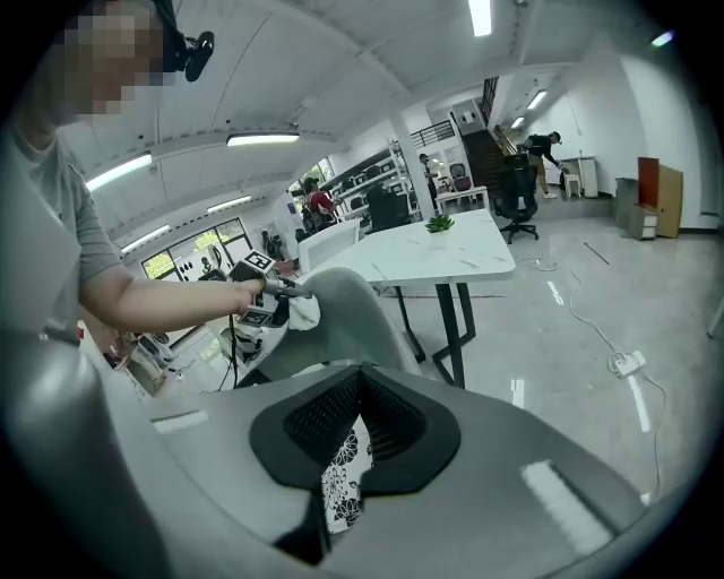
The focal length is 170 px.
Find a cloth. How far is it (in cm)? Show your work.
Position in the image: (302, 314)
Endpoints: (304, 297), (304, 330)
Apparent size = 330 - 297 = 33 px
Real size: about 8.0 cm
Depth = focal length * real size / apparent size = 170 * 8.0 / 33 = 41.2 cm
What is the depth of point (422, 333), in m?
1.199
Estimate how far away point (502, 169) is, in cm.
141.8
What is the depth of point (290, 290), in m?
0.385
